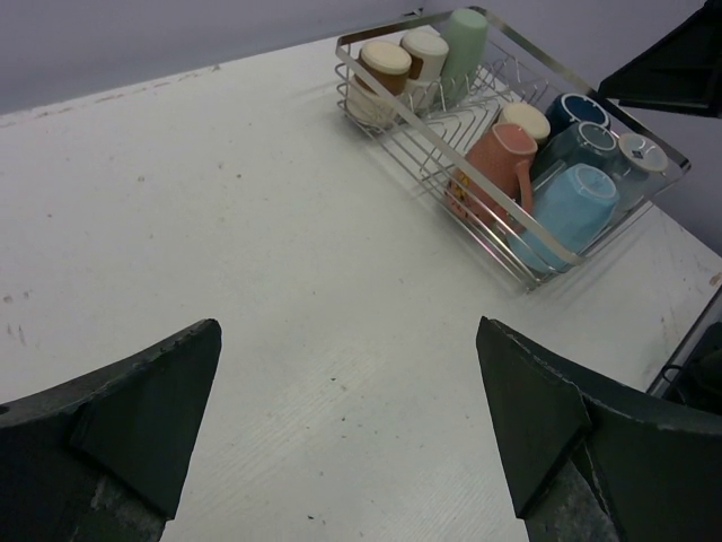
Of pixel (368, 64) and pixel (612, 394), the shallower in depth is pixel (612, 394).
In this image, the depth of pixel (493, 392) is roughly 0.129 metres.
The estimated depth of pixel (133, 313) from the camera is 0.410 metres.
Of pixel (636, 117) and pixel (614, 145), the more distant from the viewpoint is pixel (636, 117).
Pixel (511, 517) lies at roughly 0.388 metres from the camera.
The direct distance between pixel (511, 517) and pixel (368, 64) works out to 0.511 metres.
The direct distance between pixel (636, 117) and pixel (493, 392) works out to 0.747 metres.
